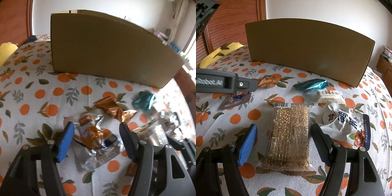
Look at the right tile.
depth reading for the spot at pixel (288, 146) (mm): 86
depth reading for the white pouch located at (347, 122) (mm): 111
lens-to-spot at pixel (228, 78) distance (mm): 67
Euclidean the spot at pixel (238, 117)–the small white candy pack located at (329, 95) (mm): 147
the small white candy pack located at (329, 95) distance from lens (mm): 149
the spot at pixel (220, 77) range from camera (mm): 60
